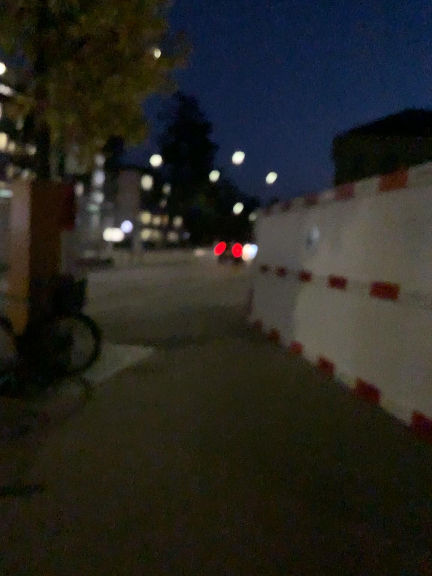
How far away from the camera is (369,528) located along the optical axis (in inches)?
97.0

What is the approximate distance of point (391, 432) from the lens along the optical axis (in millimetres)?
3822

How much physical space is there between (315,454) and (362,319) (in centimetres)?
200

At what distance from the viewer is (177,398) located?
4375 mm

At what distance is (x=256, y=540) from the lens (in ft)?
7.60

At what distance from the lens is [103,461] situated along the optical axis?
306cm

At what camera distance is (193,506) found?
259 cm

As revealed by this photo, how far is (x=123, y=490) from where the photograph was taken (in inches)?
107

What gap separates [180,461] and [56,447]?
0.83 m

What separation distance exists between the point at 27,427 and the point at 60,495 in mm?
1057

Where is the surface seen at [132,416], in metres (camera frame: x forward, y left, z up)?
(3.86, 0.65, -1.06)

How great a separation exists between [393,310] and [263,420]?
1544 millimetres

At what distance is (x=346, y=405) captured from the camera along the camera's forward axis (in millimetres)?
4422

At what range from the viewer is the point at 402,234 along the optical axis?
167 inches

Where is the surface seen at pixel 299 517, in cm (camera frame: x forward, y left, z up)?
(252, -43, -121)

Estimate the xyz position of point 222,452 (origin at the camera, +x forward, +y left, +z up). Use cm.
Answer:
(327, -5, -114)
